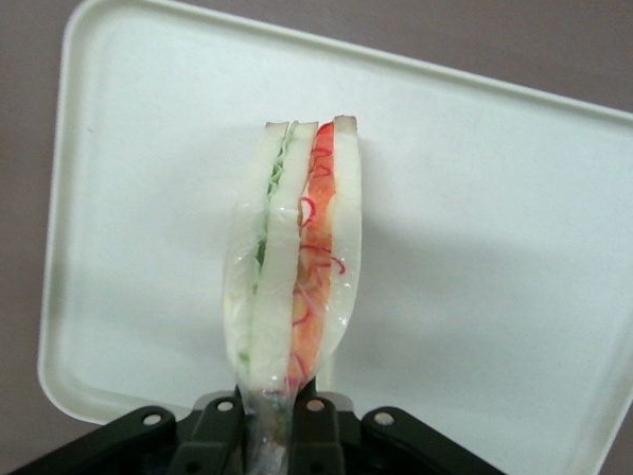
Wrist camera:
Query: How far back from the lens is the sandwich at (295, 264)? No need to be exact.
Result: It's 14 cm away.
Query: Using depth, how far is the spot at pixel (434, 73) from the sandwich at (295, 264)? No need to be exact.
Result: Around 15 cm.
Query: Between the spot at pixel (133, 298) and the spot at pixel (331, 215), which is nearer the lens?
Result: The spot at pixel (331, 215) is closer.
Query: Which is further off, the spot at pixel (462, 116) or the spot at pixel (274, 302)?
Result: It would be the spot at pixel (462, 116).
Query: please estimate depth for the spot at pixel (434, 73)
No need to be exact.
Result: 23 cm, roughly.
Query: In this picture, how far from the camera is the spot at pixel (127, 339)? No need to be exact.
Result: Somewhere near 27 cm.
